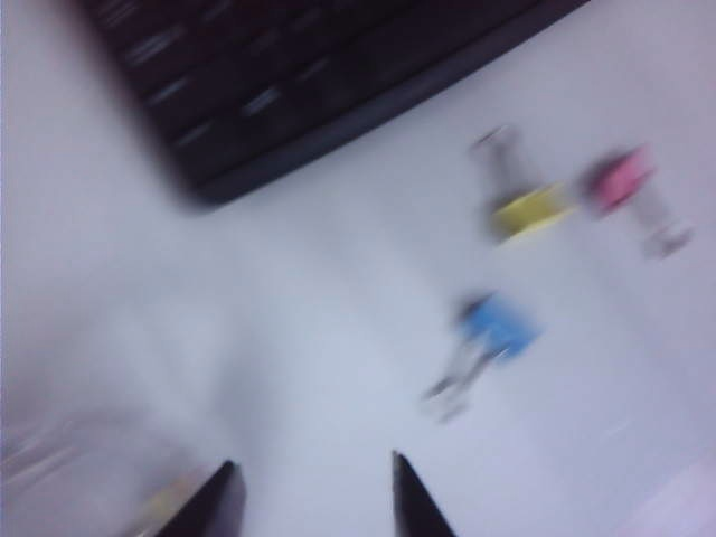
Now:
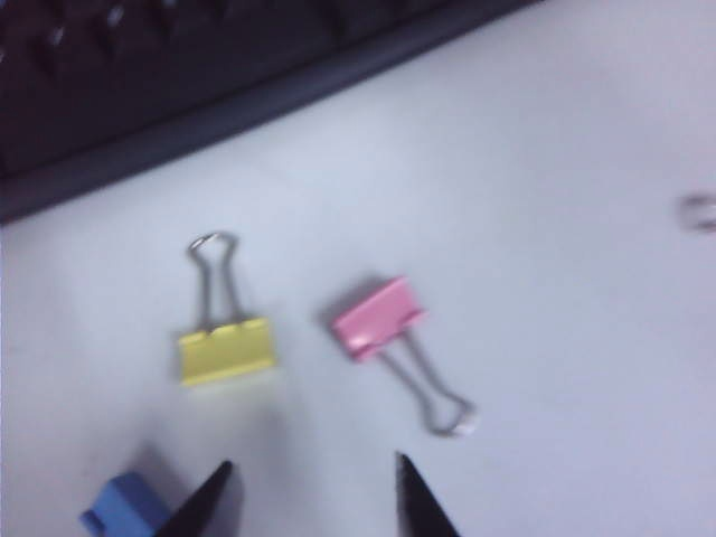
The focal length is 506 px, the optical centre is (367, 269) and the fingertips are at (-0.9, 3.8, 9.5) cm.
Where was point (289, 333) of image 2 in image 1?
[568, 193]
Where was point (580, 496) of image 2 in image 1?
out of view
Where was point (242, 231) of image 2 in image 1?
[520, 124]
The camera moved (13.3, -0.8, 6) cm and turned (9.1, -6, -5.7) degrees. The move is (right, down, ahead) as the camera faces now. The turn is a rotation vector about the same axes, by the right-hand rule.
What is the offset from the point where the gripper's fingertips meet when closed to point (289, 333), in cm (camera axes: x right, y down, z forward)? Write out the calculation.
Same point in image 1: (568, 193)
Lens distortion: small
With the camera's turn undone = (568, 193) rotated by (-9.1, 6, 5.7) degrees = (633, 296)
Shift in x = 633 - 289 = 344 px
Pixels from centre = 633 - 367 = 266 px
Depth = (focal length × move right - pixels from centre × move ahead) / shift = (506 × 13.3 - 266 × 6) / 344 = (6729.8 - 1596) / 344 = 5133.8 / 344 = 14.9 cm
Right of the camera = (x - centre x) × depth / focal length = (289 - 367) × 14.9 / 506 = -2.3 cm
Down from the camera = (y - centre y) × depth / focal length = (333 - 269) × 14.9 / 506 = 1.9 cm
From the fingertips = (right, down, depth) - fingertips = (-2.3, 1.9, 14.9) - (-0.9, 3.8, 9.5) = (-1.4, -1.9, 5.4) cm
Between the fingers? no
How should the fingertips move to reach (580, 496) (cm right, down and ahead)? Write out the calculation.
Same point in image 1: out of view, so can't triangulate
Depth ≈ 13.9 cm
Right of the camera = (x - centre x) × depth / focal length = (580 - 367) × 13.9 / 506 = 5.9 cm
Down from the camera = (y - centre y) × depth / focal length = (496 - 269) × 13.9 / 506 = 6.2 cm
From the fingertips = (right, down, depth) - fingertips = (5.9, 6.2, 13.9) - (-0.9, 3.8, 9.5) = (6.8, 2.4, 4.4) cm
Between the fingers? no
